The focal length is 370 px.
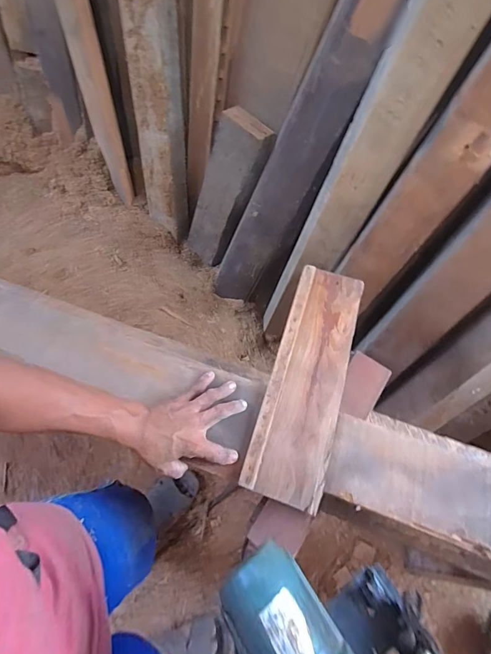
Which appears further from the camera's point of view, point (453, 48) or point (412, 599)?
point (453, 48)

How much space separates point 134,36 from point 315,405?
0.896 metres

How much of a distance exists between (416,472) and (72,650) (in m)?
0.469

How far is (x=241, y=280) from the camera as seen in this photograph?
1188 mm

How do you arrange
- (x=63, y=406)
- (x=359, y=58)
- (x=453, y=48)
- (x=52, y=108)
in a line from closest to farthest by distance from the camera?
(x=63, y=406) < (x=453, y=48) < (x=359, y=58) < (x=52, y=108)

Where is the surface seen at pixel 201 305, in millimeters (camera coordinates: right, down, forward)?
(-144, -93, 1233)

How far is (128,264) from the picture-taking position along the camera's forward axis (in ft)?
4.050

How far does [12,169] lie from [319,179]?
1.169 meters

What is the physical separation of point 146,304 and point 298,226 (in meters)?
0.535

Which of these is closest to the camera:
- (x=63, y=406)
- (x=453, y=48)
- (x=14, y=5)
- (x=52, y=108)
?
(x=63, y=406)

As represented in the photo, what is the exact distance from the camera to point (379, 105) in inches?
25.07

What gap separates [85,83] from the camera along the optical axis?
96.5 centimetres

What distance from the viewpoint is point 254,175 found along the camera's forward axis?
911mm

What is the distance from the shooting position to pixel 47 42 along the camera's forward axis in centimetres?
86.3

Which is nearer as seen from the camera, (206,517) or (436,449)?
(436,449)

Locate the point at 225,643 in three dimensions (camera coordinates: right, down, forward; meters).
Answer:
(-0.048, 0.739, 1.092)

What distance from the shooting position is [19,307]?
0.703 metres

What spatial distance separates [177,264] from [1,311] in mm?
621

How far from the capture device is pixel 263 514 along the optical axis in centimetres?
66.0

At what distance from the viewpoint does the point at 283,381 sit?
2.113 ft

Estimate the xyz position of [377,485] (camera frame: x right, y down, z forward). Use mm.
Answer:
(193, 216, 600)

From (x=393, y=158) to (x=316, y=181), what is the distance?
0.620 feet

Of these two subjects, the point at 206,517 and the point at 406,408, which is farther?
the point at 206,517
